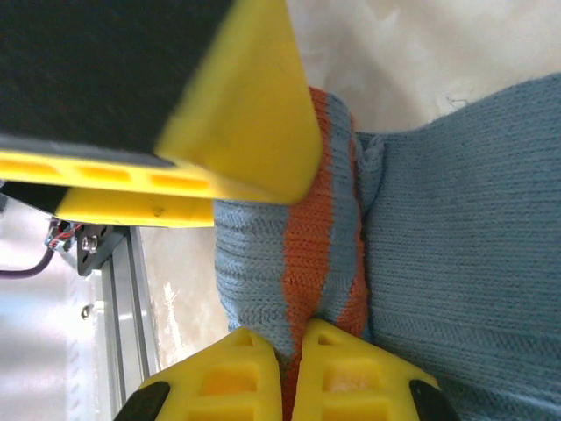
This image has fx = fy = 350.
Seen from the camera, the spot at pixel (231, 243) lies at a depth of 8.0 centimetres.
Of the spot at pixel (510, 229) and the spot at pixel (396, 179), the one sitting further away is the spot at pixel (396, 179).
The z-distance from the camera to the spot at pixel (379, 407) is 5.8 centimetres.
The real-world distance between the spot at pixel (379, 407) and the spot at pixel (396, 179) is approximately 6.2 centimetres.
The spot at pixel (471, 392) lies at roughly 7.7 centimetres from the camera.
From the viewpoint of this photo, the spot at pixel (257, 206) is 7.6 centimetres away.
